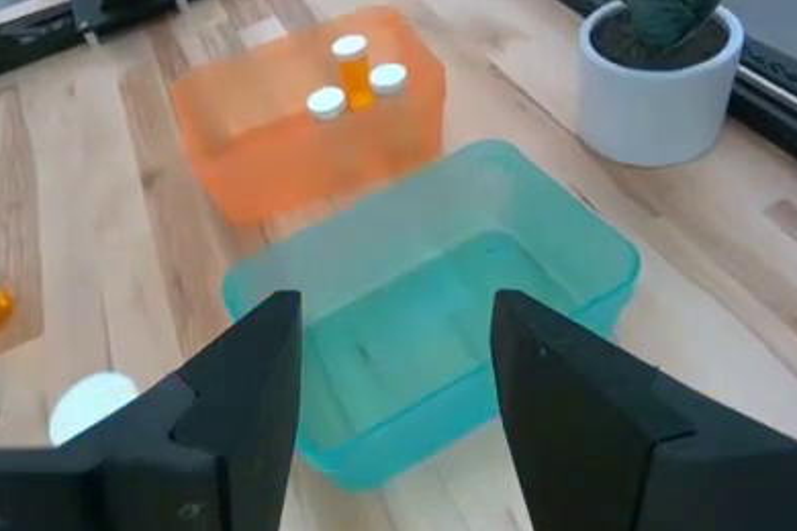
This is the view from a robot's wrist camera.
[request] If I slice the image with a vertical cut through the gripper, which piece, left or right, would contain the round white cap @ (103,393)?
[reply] left
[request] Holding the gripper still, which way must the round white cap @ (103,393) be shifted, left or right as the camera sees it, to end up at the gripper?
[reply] right
